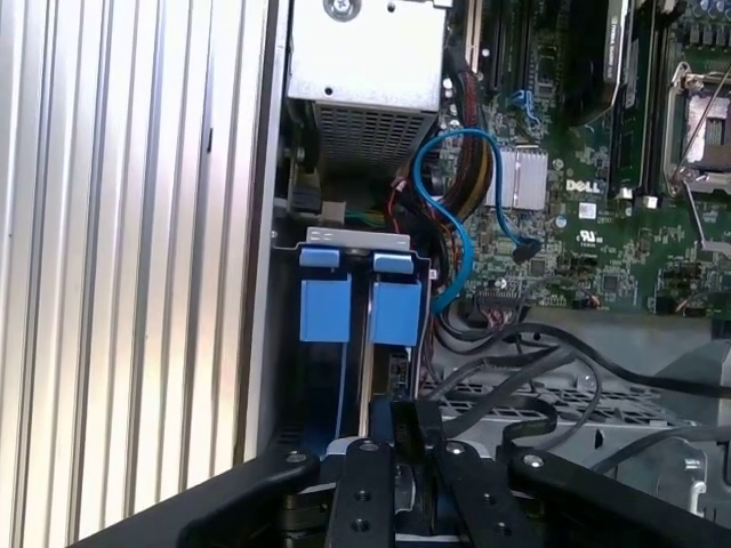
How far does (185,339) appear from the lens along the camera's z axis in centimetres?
34.7

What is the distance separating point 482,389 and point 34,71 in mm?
406

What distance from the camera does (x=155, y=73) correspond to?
1.118 ft

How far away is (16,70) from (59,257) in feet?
0.468

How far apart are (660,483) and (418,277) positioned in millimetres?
159

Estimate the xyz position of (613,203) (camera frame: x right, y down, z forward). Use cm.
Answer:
(18.6, -5.7, 33.6)

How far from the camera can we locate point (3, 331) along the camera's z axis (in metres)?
0.338

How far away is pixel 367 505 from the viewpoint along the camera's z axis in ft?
0.288

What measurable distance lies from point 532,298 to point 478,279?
0.145ft

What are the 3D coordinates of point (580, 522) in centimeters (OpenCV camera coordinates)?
(4.4, 5.0, 9.2)

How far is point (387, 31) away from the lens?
0.183 m

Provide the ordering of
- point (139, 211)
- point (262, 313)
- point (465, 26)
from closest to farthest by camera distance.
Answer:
point (262, 313) → point (465, 26) → point (139, 211)

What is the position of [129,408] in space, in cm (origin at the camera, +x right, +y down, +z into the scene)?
(-18.3, 9.9, 34.5)

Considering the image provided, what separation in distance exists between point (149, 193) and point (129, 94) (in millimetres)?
77

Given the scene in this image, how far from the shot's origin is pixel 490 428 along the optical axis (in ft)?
0.833

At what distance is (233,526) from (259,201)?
11.9cm

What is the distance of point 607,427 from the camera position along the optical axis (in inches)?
10.11

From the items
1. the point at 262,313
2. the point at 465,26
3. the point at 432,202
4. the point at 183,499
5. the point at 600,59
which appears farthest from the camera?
the point at 465,26

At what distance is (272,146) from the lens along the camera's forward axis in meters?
0.177

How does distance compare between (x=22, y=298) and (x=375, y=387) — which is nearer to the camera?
(x=375, y=387)

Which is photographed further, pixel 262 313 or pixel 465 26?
pixel 465 26

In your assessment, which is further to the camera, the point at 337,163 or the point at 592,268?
the point at 592,268

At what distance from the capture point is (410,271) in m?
0.190
